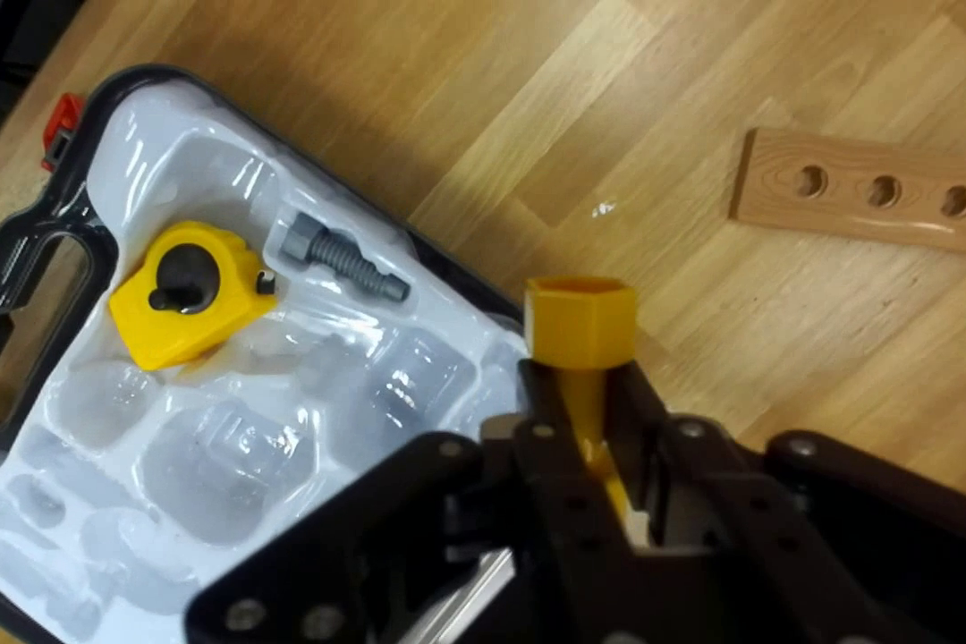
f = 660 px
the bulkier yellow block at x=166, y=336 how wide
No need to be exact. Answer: 0.07 metres
